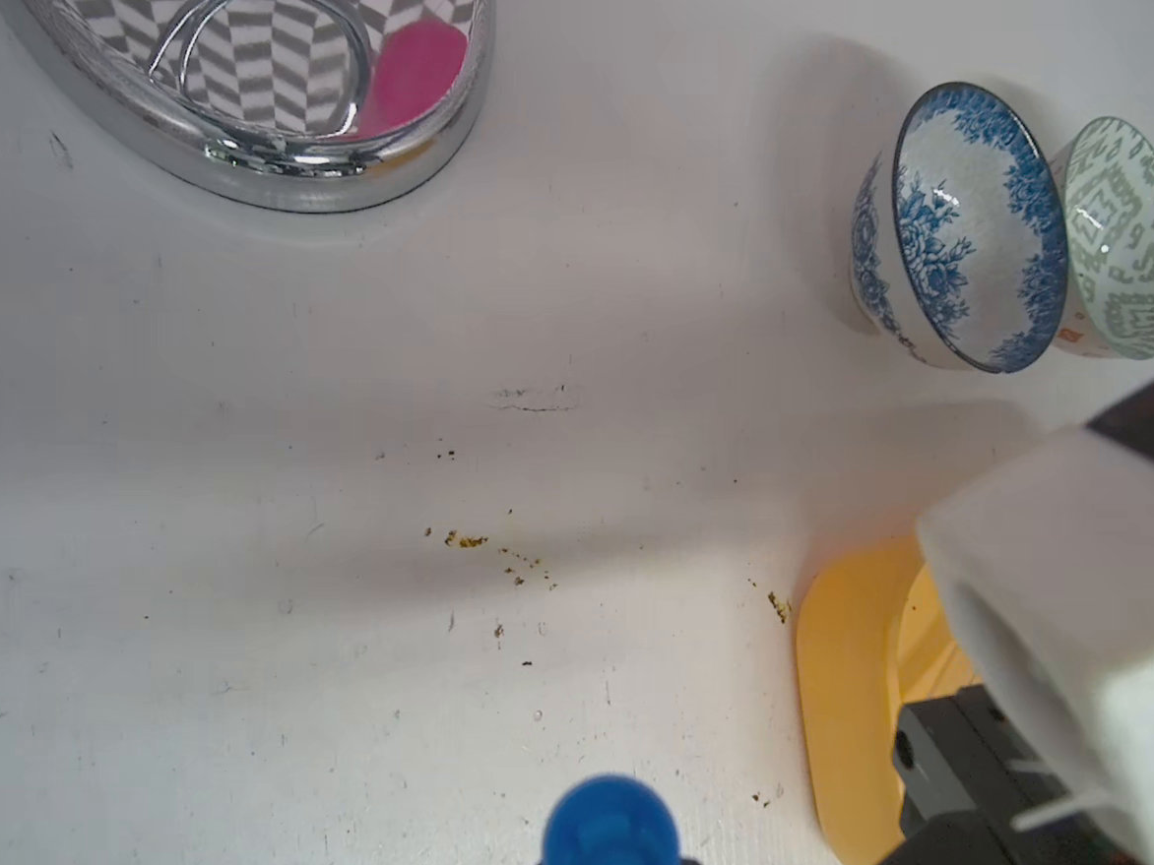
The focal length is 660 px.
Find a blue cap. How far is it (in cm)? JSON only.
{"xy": [610, 839], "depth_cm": 8.5}
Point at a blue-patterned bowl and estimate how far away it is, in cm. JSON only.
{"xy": [958, 228], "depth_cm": 34.9}
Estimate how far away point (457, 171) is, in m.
0.253
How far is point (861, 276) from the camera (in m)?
0.305
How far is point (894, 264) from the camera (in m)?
0.280
